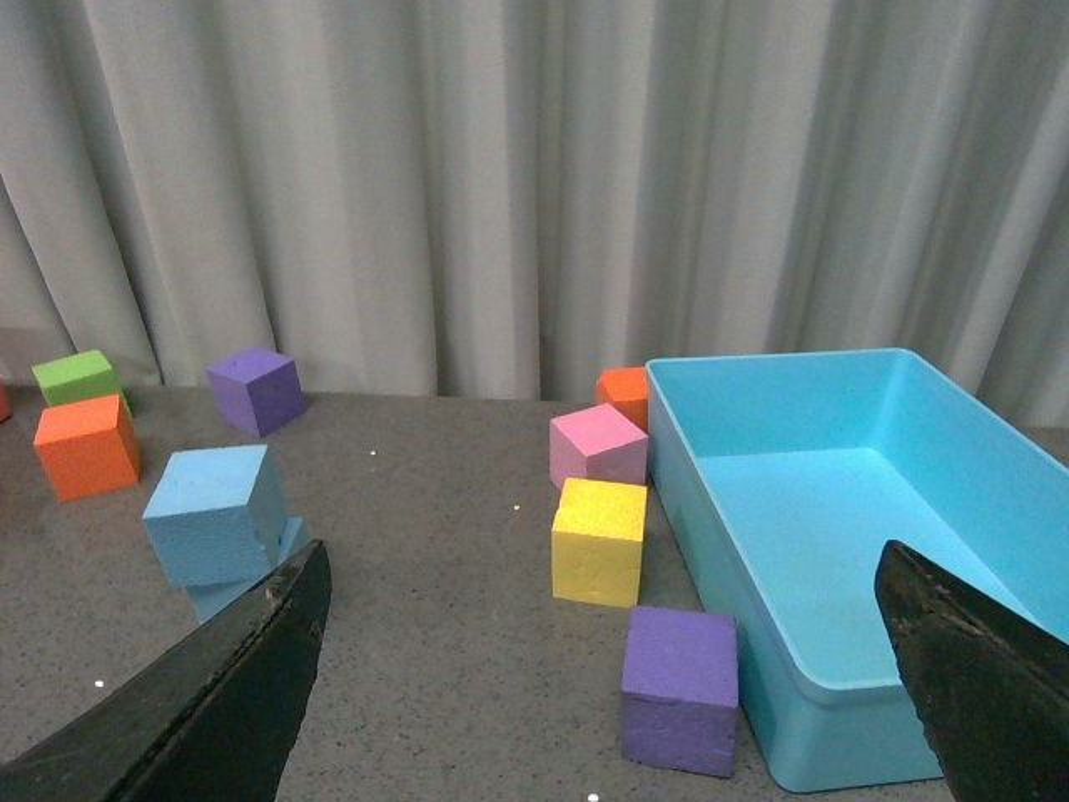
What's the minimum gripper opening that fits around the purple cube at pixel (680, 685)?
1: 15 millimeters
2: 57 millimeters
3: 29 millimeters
2
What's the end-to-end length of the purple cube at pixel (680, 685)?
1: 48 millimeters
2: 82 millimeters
2
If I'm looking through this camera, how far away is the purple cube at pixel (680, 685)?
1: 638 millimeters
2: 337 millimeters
2
